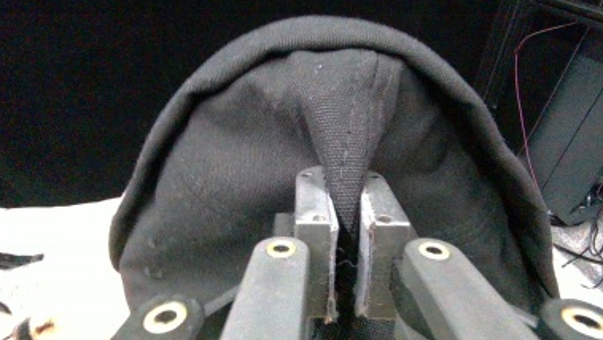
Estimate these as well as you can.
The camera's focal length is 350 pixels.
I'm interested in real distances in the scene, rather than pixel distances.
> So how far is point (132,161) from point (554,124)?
58.3 inches
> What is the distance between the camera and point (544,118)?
49.0 inches
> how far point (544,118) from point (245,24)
43.3 inches
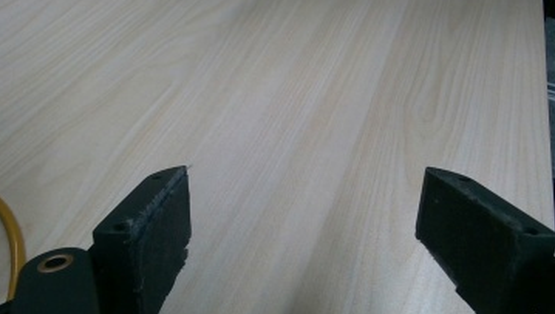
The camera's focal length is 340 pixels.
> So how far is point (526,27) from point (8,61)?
15.2 inches
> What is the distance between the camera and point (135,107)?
8.2 inches
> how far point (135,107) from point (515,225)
7.9 inches
